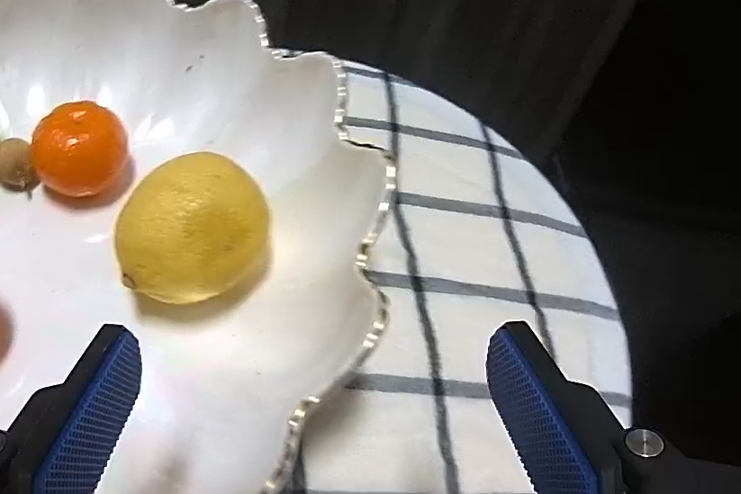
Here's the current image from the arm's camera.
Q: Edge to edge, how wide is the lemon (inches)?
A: 2.3 inches
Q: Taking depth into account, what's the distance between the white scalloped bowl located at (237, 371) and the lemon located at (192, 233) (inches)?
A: 2.2 inches
